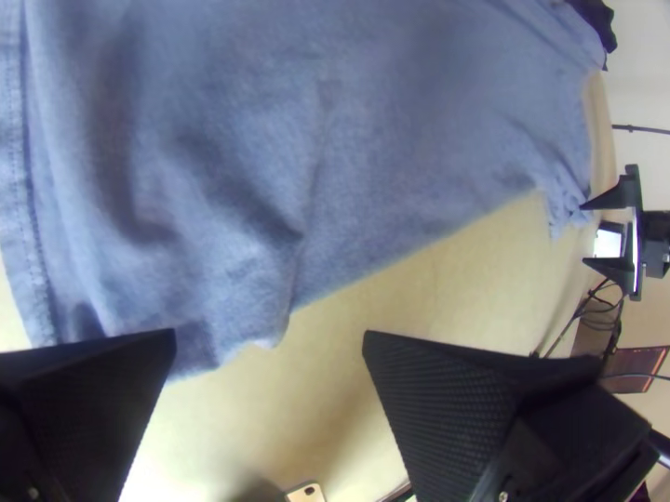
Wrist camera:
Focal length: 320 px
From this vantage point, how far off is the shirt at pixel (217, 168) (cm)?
12.1
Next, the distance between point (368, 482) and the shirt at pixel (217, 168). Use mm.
269
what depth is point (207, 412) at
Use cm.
14.0
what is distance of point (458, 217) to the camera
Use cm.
20.3
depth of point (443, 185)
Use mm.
190
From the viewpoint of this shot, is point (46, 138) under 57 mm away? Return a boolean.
false
